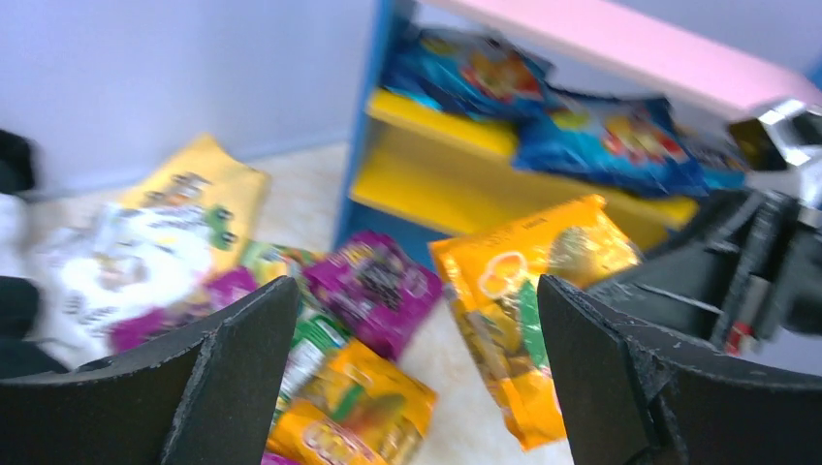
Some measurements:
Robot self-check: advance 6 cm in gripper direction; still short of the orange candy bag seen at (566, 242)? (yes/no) Yes.
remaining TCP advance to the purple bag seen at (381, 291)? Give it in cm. I'd say 22 cm.
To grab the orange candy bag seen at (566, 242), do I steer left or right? Right for the orange candy bag seen at (566, 242).
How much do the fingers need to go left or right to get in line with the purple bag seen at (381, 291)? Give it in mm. Probably 49 mm left.
